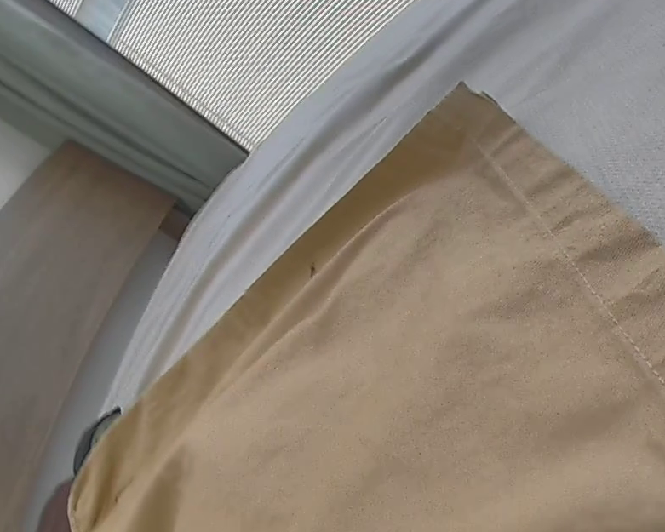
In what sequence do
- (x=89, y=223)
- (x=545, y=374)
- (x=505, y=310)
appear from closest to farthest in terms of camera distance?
(x=545, y=374), (x=505, y=310), (x=89, y=223)

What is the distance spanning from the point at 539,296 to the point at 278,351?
0.12 m

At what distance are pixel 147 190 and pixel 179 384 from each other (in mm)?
1217

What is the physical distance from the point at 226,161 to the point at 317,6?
0.49 m

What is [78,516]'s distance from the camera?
34.3 centimetres

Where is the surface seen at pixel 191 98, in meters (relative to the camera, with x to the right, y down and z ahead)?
(-0.415, -0.483, 1.300)

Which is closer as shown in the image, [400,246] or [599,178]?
[599,178]

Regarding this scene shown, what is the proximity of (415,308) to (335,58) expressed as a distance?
116.1 cm

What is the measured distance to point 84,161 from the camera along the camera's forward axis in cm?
131.5

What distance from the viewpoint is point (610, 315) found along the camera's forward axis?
0.09 metres

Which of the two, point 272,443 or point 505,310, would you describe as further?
point 272,443

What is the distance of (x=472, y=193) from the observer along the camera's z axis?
183 millimetres

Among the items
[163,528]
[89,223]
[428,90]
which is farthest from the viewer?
[89,223]

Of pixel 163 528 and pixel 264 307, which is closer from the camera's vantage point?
pixel 163 528

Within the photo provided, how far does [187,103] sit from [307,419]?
1.35 metres

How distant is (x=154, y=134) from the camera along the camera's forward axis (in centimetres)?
126.4

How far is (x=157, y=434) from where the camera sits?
31.7 centimetres

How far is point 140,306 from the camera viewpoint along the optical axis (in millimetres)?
1230

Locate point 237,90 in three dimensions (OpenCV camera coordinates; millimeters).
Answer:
(-276, -488, 1268)

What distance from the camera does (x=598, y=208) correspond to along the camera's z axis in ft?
0.39

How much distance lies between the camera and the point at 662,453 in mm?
57

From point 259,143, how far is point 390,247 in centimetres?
123.8

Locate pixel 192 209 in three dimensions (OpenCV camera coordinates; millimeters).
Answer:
(-439, -180, 1433)
